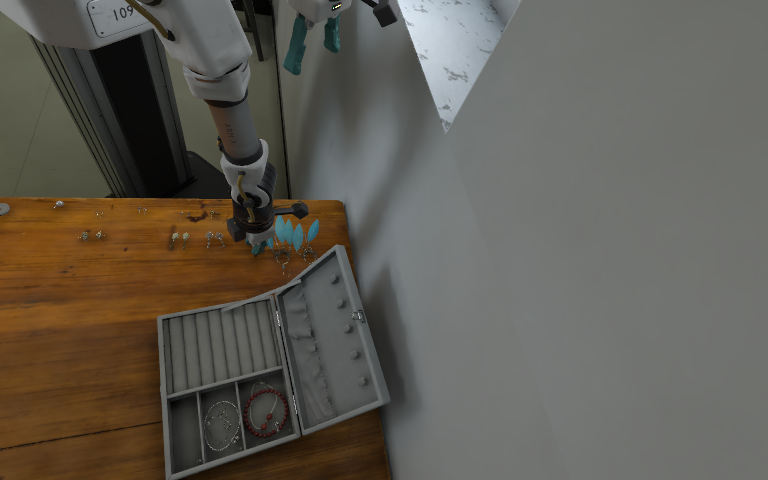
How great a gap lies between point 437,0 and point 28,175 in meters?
1.638

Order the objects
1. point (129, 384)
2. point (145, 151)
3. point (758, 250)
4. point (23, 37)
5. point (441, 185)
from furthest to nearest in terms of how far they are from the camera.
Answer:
point (23, 37) > point (145, 151) > point (129, 384) > point (441, 185) > point (758, 250)

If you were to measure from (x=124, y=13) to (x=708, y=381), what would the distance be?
740 millimetres

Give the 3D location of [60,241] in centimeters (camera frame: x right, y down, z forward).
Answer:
(-57.3, 0.3, 66.0)

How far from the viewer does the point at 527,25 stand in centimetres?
32.1

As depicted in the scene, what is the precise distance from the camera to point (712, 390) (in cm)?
19.9

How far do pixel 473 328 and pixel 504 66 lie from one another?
0.878 ft

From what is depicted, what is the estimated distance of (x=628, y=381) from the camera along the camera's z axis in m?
0.243

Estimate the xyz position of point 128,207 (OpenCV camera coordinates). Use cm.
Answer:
(-49.8, -6.3, 72.6)

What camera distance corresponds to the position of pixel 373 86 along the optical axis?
702 mm

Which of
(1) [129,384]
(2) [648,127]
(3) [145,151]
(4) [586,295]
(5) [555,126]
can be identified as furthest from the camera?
(3) [145,151]

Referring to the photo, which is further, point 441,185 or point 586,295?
point 441,185

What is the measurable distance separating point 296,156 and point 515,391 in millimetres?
1303

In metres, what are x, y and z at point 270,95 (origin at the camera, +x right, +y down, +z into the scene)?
(-0.602, -0.767, 1.978)

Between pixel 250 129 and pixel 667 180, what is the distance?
1.457 ft

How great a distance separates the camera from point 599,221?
260 millimetres

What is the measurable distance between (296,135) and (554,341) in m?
1.363

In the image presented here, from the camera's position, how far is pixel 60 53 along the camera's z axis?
28.53 inches

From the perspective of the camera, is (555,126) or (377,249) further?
(377,249)

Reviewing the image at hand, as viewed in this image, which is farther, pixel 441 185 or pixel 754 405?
pixel 441 185

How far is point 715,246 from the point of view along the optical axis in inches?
7.71

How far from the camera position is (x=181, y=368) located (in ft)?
1.933

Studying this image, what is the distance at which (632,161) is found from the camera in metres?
0.237
